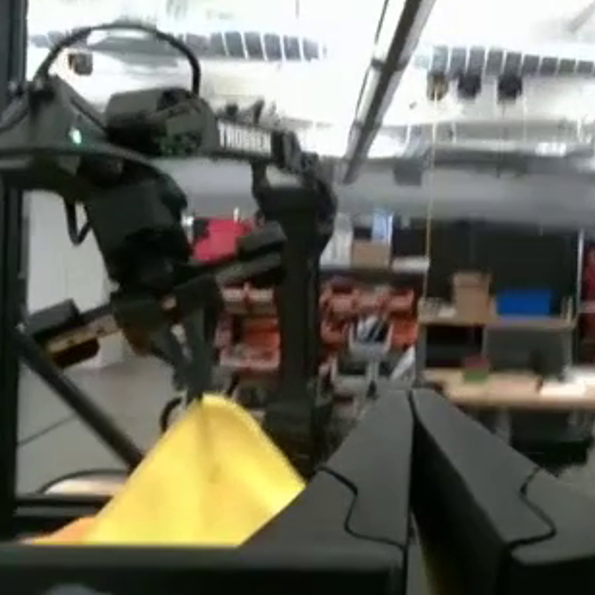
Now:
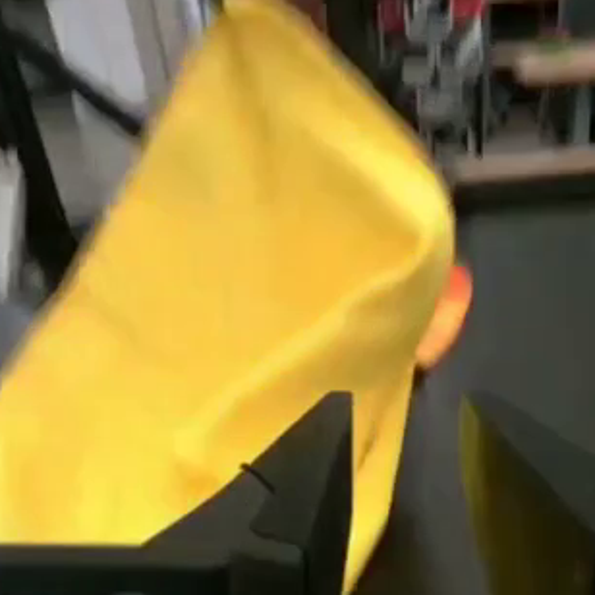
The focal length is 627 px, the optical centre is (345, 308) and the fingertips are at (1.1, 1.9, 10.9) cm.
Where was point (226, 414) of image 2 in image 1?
out of view
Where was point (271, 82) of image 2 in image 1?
[224, 449]
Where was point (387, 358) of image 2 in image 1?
out of view
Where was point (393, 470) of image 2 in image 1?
out of view
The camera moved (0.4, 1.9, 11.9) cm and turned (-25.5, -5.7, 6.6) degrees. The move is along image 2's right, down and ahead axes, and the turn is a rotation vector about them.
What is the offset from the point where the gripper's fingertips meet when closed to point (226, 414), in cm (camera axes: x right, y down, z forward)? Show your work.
Same point in image 1: out of view, so can't triangulate
Estimated depth ≈ 30.2 cm
Right of the camera = (x - centre x) × depth / focal length = (226 - 345) × 30.2 / 627 = -5.7 cm
Down from the camera = (y - centre y) × depth / focal length = (414 - 308) × 30.2 / 627 = 5.1 cm
From the fingertips = (right, down, depth) - fingertips = (-5.7, 5.1, 30.2) - (1.1, 1.9, 10.9) = (-6.8, 3.2, 19.3) cm
Between the fingers? no
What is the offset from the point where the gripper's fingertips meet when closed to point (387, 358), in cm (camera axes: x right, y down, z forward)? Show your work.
Same point in image 1: out of view, so can't triangulate
Estimated depth ≈ 27.2 cm
Right of the camera = (x - centre x) × depth / focal length = (387 - 345) × 27.2 / 627 = 1.8 cm
Down from the camera = (y - centre y) × depth / focal length = (358 - 308) × 27.2 / 627 = 2.2 cm
From the fingertips = (right, down, depth) - fingertips = (1.8, 2.2, 27.2) - (1.1, 1.9, 10.9) = (0.7, 0.3, 16.3) cm
Between the fingers? no
